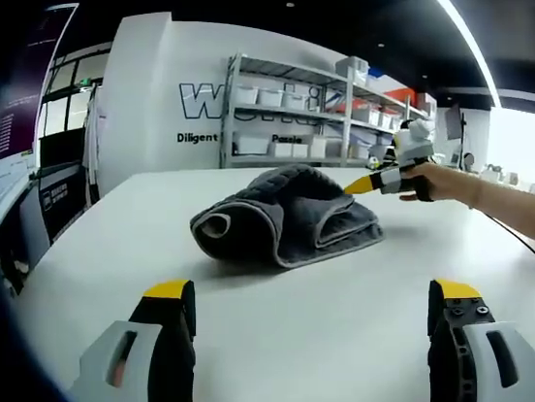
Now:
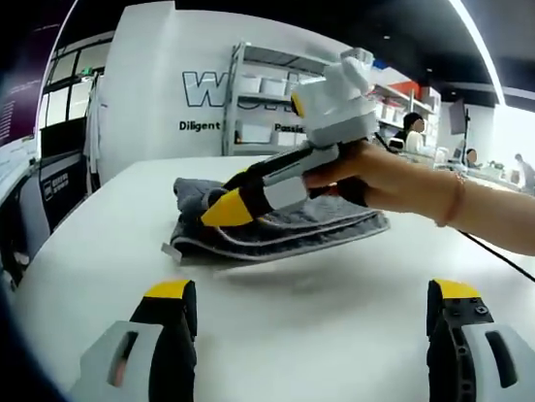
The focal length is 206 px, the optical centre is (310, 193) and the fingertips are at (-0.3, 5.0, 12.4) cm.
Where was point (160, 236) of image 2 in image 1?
[160, 248]
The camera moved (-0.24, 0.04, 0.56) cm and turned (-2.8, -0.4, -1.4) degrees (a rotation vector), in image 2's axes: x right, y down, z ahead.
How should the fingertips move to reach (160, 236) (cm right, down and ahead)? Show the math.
Same point in image 1: (160, 248)
Lens distortion: too large to triangulate
Depth by eye ≈ 22.7 cm
Right of the camera ≈ -21.0 cm
Down from the camera ≈ 6.0 cm
From the fingertips = (right, down, depth) - fingertips = (-21.0, 6.0, 22.7) - (-0.3, 5.0, 12.4) = (-20.7, 1.0, 10.3) cm
Between the fingers? no
